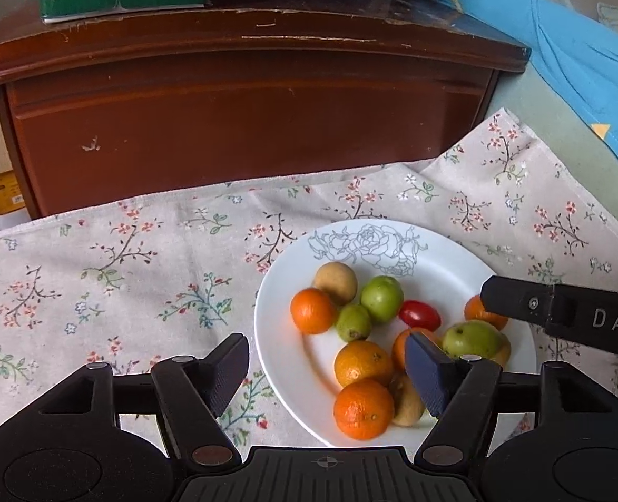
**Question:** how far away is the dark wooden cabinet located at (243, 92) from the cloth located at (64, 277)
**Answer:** approx. 197 mm

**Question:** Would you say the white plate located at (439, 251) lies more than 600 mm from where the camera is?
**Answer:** no

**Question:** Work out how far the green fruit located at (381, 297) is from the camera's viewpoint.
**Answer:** approx. 252 mm

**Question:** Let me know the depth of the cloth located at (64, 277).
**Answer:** approx. 258 mm

